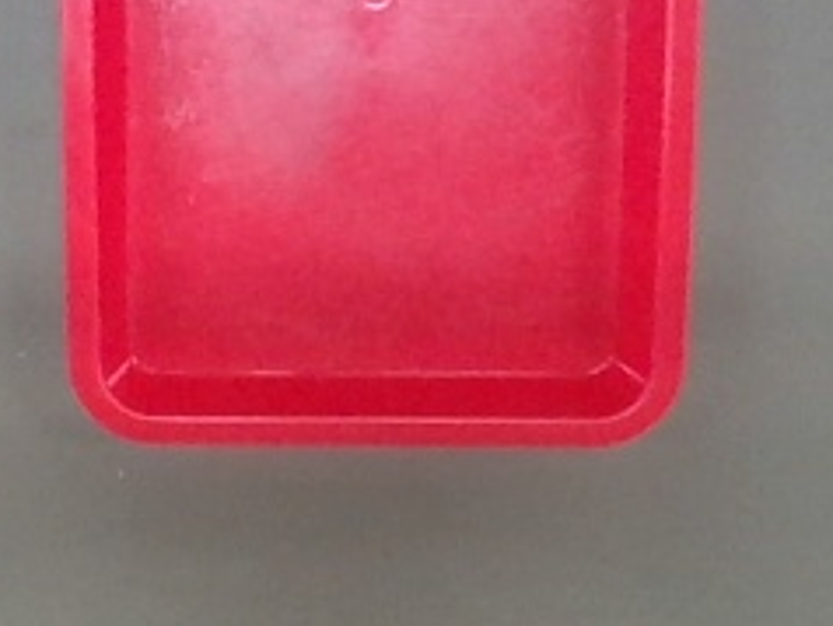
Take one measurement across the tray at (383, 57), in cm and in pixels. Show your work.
Real size: about 26.4 cm
Opposite edges: (64, 45), (701, 45)
Size in pixels = 701 - 64 = 637 px
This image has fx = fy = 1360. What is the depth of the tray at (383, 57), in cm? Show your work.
Depth = focal length * real size / size in pixels = 1360 * 26.4 / 637 = 56.4 cm
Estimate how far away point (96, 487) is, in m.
0.62
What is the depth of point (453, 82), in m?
0.59
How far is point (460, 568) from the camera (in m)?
0.62
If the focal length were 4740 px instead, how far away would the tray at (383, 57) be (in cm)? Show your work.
Depth = focal length * real size / size in pixels = 4740 * 26.4 / 637 = 196.4 cm
